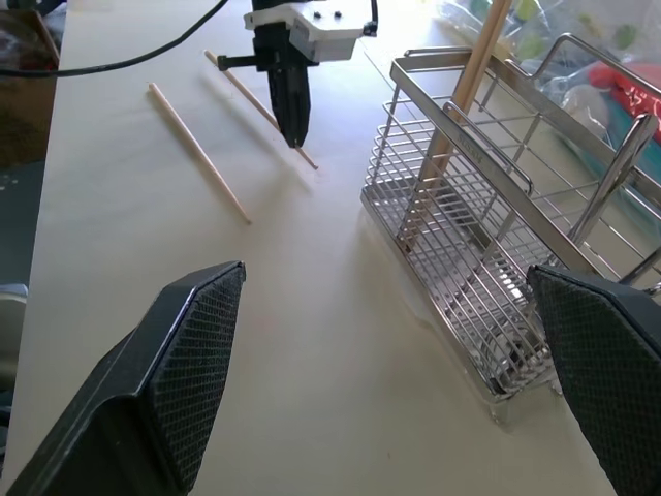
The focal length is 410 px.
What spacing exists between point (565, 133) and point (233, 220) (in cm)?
24.6

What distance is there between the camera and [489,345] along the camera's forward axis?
0.27m

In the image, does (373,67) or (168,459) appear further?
(373,67)

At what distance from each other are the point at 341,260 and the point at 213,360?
253 millimetres

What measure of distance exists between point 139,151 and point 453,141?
0.958 ft

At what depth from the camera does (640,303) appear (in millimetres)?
70

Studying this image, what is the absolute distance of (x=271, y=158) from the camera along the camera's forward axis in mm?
399

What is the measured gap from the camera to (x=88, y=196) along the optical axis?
339mm

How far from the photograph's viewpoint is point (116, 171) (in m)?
0.36

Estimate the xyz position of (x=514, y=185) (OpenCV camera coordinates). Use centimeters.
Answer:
(9.0, -3.0, 19.2)

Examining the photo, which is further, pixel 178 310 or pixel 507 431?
pixel 507 431

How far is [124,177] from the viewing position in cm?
35.8

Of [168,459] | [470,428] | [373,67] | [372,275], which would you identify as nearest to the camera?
[168,459]

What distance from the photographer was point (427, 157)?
284 mm

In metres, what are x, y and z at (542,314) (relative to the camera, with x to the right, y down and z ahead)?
(0.052, 0.016, 0.096)

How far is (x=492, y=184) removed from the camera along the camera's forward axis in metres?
0.21

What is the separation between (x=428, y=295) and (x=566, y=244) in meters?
0.15

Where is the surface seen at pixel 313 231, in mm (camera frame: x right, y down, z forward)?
(-10, -14, 346)

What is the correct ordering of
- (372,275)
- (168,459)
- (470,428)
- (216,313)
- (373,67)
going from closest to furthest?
1. (168,459)
2. (216,313)
3. (470,428)
4. (372,275)
5. (373,67)

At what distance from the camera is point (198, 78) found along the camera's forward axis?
1.560 feet

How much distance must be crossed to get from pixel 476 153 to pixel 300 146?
20.2cm

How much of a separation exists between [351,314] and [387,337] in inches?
1.19

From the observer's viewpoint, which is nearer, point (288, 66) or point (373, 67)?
point (288, 66)
